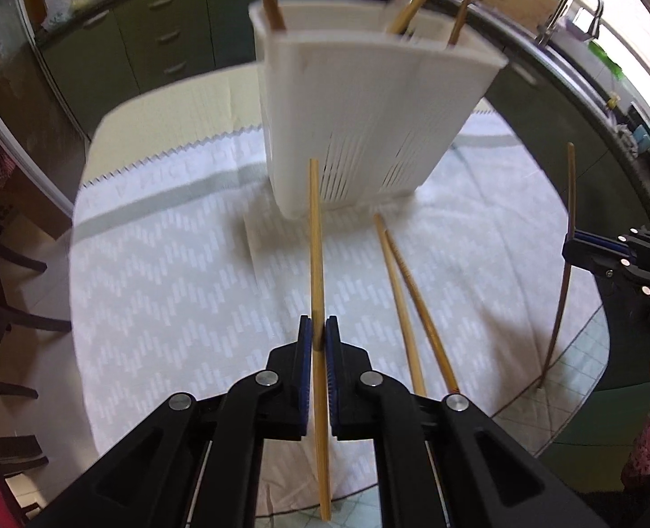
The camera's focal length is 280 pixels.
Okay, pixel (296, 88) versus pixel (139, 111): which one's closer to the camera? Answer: pixel (296, 88)
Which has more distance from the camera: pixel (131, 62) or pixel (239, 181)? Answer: pixel (131, 62)
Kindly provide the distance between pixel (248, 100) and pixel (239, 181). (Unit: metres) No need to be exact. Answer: 0.13 meters
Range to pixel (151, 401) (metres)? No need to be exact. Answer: 0.16 meters
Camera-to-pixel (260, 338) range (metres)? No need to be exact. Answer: 0.19 meters
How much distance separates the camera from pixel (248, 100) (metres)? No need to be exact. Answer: 0.28 meters
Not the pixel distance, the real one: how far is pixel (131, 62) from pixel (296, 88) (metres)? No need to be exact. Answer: 1.57 meters
